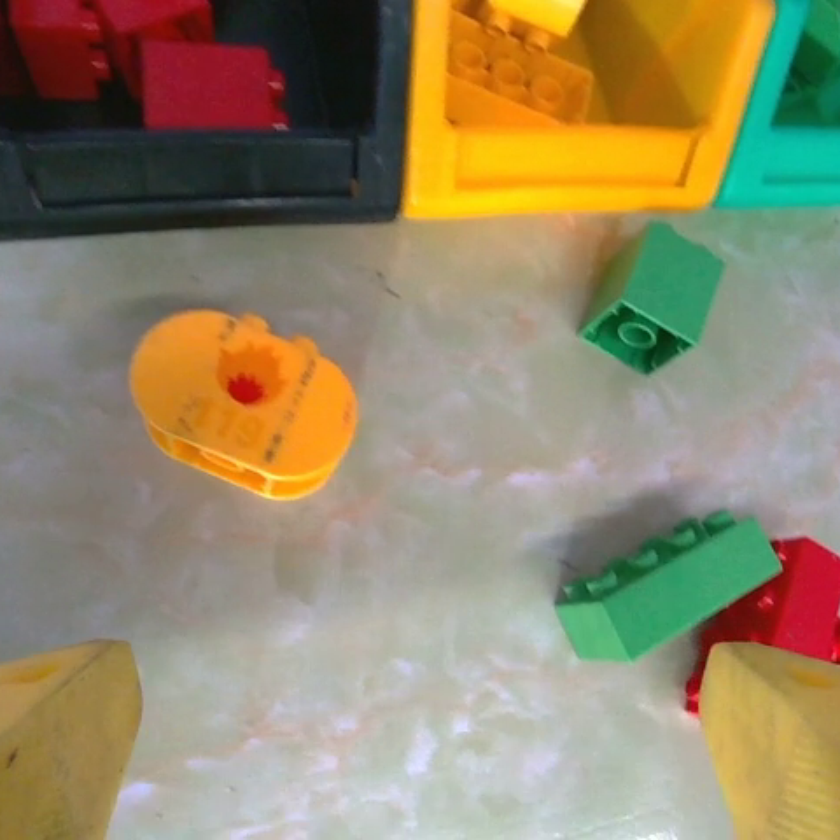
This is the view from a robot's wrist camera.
Q: In a left-to-right mirrored copy of this picture, which half holds the part of the orange bin located at (665, 65): right or left?
A: Left
Q: Suppose the image were accidentally flipped top-to-bottom. On which side of centre would the orange bin located at (665, 65) then be, left or right?
A: Right
Q: In normalised coordinates running from -1 at the left edge to +1 at the right edge, is the black bin located at (55, 167)'s horizontal coordinate positive or negative?
A: Negative
